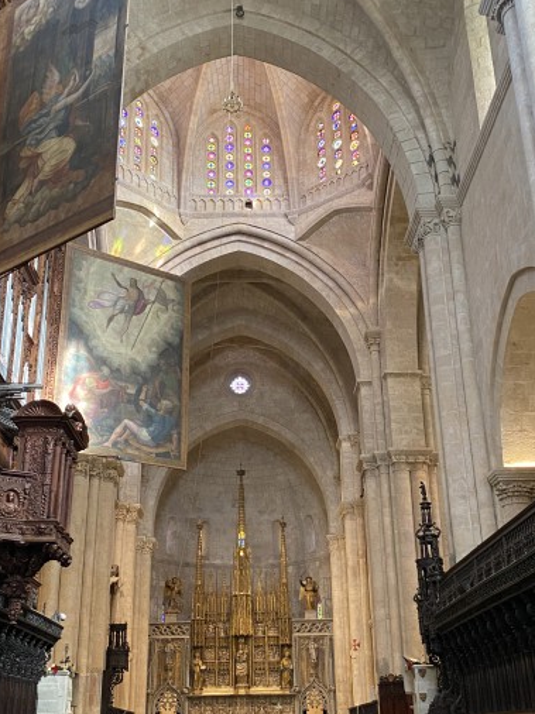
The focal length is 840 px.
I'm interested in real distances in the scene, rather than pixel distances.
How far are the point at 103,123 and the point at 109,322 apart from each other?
6807mm

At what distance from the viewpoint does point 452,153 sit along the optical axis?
605 inches

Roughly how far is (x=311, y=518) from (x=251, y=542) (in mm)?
2674

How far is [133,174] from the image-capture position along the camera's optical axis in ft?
78.1

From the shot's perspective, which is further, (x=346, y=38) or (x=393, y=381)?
(x=393, y=381)

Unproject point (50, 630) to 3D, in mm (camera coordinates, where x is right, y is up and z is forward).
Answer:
(-3220, -4047, 12305)

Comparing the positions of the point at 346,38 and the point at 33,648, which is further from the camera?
the point at 346,38

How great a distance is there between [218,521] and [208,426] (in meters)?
4.64

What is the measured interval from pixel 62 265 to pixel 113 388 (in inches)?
185

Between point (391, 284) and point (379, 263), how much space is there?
91cm

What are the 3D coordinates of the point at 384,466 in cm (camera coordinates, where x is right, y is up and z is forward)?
(301, -282, 2154)

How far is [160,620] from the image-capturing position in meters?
32.3

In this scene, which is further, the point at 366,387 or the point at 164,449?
the point at 366,387

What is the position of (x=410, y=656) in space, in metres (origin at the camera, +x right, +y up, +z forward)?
(3.29, -6.93, 19.23)

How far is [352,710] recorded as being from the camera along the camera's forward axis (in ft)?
82.5

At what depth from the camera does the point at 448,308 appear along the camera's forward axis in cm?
1420

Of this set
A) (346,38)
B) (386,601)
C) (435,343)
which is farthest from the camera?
(386,601)

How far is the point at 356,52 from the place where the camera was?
16920 mm

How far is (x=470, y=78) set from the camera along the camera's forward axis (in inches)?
568

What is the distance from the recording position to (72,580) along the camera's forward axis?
18659 mm

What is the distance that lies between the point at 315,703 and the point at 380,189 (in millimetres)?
18796

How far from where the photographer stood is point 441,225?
48.8 ft

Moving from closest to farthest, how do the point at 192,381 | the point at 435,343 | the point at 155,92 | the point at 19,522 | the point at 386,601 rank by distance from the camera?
the point at 19,522, the point at 435,343, the point at 386,601, the point at 155,92, the point at 192,381
